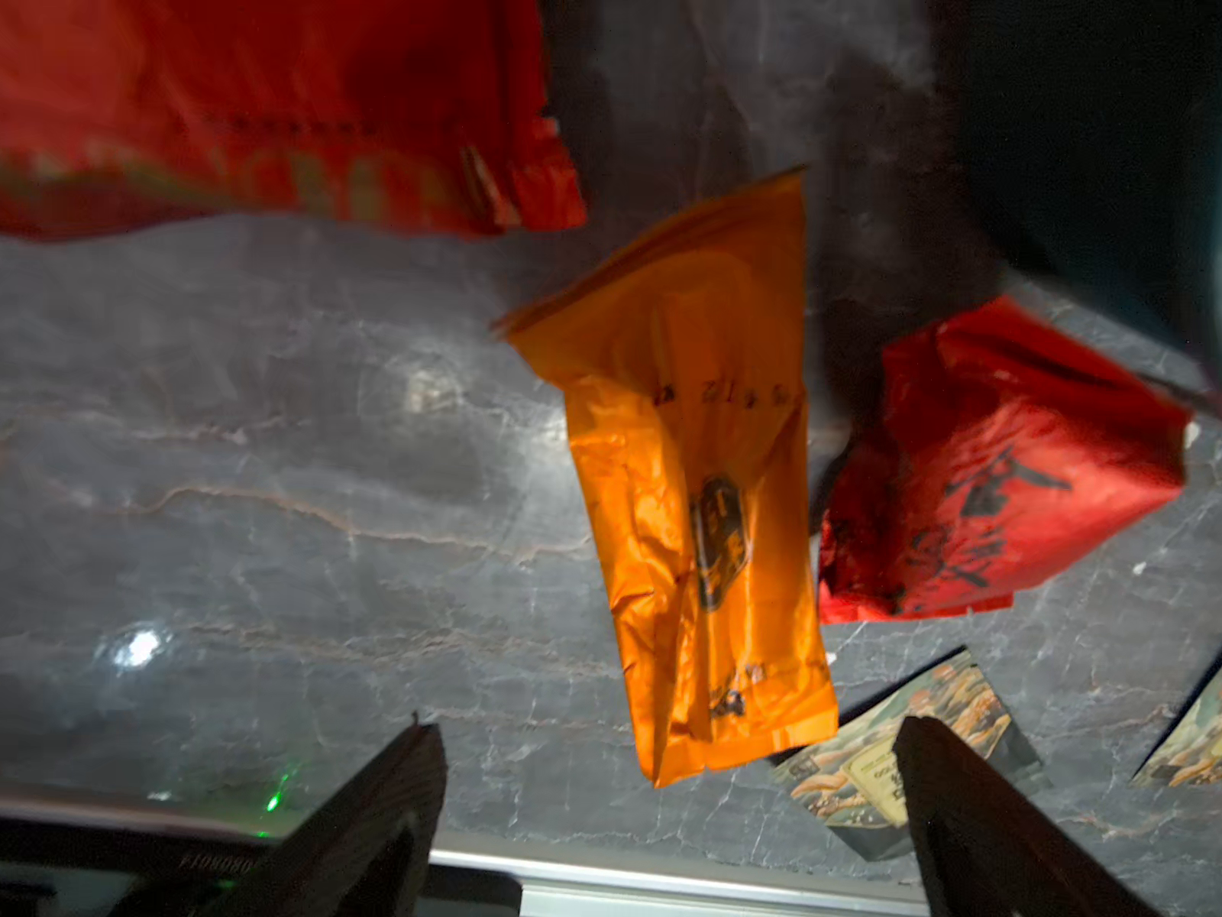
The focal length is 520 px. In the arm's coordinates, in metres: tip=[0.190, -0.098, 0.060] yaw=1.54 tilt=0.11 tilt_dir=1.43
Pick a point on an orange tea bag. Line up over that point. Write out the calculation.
Orange tea bag: at (665, 345)
Spot straight below the gripper: (655, 586)
Error right in the image ≈ 0.001 m
Error up in the image ≈ 0.064 m
Image right, in the arm's axes = (cos(yaw), sin(yaw)) = (cos(1.54), sin(1.54)) = (0.031, 1.000)
Image up, in the arm's axes = (-sin(yaw), cos(yaw)) = (-1.000, 0.031)
Move = error right * image right + error up * image up = 0.001 * (0.031, 1.000) + 0.064 * (-1.000, 0.031) = (-0.064, 0.003) m
Target = tip + move = (0.190, -0.098) + (-0.064, 0.003) = (0.126, -0.095) m
Length of the move = sqrt((-0.064)^2 + 0.003^2) = 0.064 m
Lined up before the move (within 0.02 m)? 0.064 >= 0.02, so no
